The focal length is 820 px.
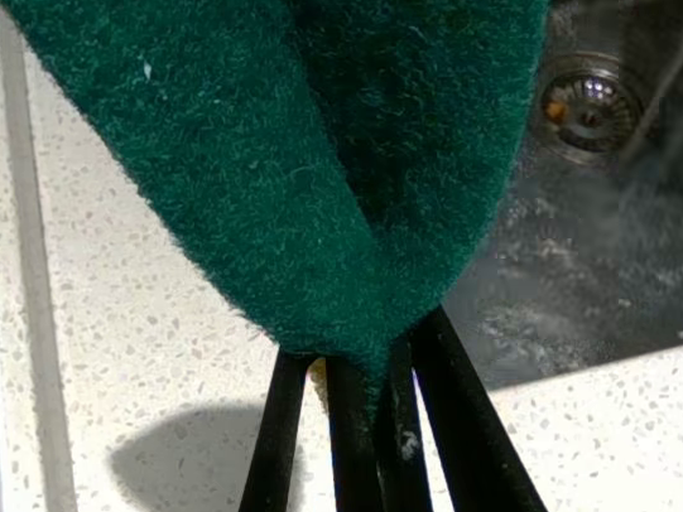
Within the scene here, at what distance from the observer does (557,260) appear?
0.65m

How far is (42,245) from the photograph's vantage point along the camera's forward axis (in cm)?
36.7

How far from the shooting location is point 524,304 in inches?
24.57

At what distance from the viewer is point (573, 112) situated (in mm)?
719

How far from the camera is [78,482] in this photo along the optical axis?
32.1 cm

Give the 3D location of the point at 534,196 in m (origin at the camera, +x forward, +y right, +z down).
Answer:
(0.674, 0.153, -0.046)

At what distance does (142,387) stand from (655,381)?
0.712ft

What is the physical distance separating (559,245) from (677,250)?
9.0 cm

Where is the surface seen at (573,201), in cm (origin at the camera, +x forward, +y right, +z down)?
(67.2, 18.4, -4.2)

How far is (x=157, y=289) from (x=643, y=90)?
525 mm

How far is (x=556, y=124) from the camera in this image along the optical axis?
2.343ft

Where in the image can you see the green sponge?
(296, 71)

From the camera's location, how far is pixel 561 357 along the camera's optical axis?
0.60 metres

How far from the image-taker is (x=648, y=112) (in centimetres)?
72.2

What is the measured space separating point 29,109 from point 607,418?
0.31m
